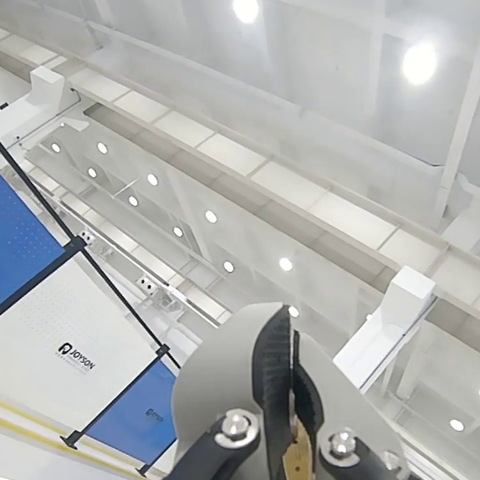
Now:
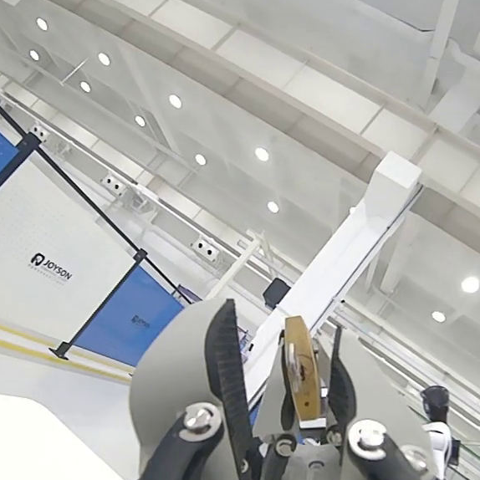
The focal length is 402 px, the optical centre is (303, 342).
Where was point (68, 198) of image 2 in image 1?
[103, 295]
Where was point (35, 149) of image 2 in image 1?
[80, 250]
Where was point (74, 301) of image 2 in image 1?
[93, 391]
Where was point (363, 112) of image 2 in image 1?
[380, 231]
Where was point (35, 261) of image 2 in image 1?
[62, 350]
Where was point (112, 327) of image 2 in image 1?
[125, 419]
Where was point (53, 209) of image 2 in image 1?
[88, 303]
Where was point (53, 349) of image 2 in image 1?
[64, 438]
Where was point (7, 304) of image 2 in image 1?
[28, 390]
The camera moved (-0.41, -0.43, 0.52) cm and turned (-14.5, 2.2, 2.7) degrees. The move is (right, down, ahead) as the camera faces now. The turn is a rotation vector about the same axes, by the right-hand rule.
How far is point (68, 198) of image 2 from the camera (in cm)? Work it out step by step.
Match in image 1: (103, 295)
Lens distortion: too large to triangulate
Depth by eye ≈ 254.3 cm
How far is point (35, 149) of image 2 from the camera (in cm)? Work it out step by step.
Match in image 1: (80, 250)
Lens distortion: too large to triangulate
Depth by eye ≈ 217.2 cm
